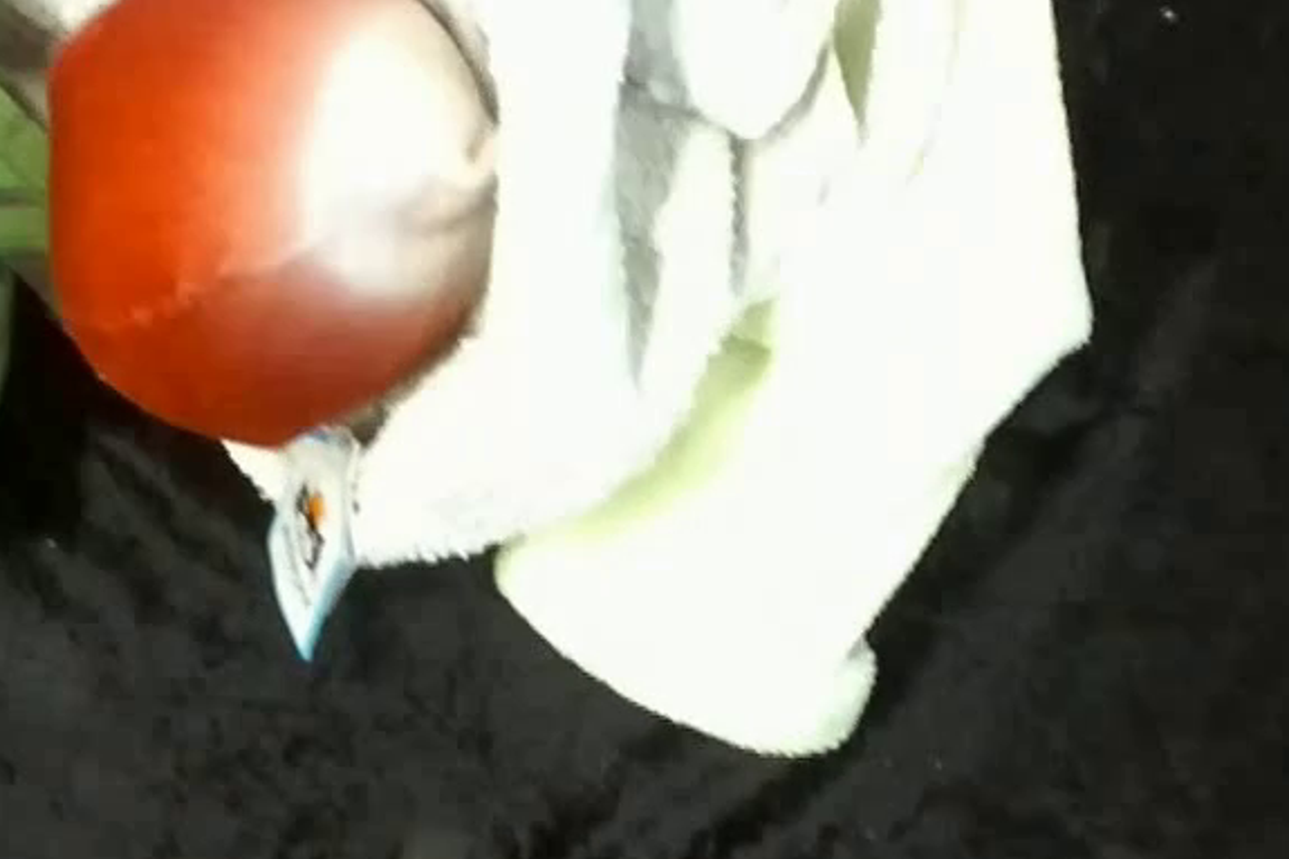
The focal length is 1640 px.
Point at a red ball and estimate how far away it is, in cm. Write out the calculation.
Location: (240, 189)
Opposite edges: (48, 196), (489, 196)
Size in pixels = 489 - 48 = 441 px
Actual size ≈ 7.1 cm
Distance = focal length * actual size / size in pixels = 1640 * 7.1 / 441 = 26.4 cm
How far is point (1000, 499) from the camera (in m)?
0.33
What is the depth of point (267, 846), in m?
0.38
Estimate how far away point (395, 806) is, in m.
0.37
